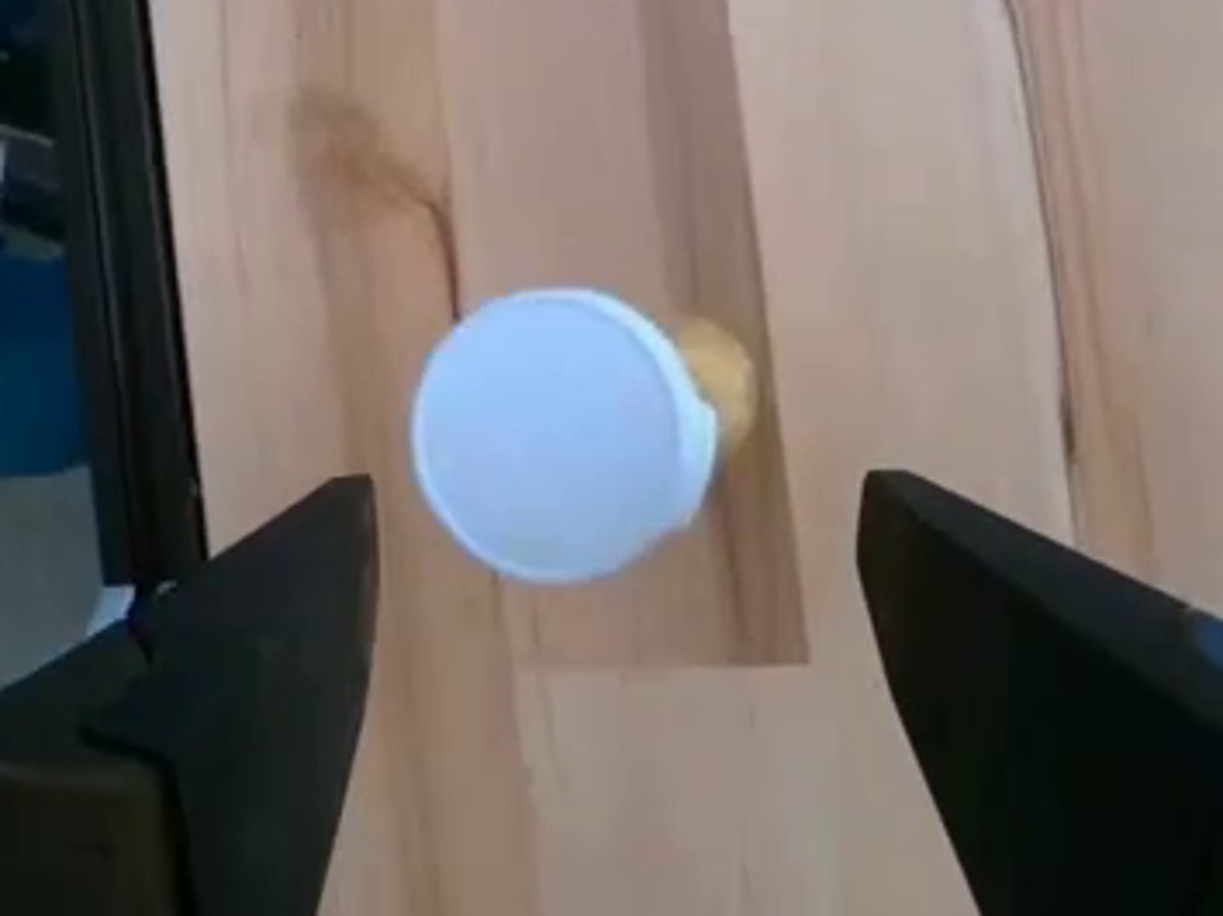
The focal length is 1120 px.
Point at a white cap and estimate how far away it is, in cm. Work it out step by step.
Pixel: (564, 416)
Opposite edges: (476, 312), (639, 556)
Apparent span = sqrt((639 - 476)**2 + (556 - 312)**2) = 293 px
True span ~ 2.6 cm
Depth = focal length * true span / apparent span = 1120 * 2.6 / 293 = 9.9 cm
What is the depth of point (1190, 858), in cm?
6.2
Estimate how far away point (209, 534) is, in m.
0.190
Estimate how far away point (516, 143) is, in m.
0.170
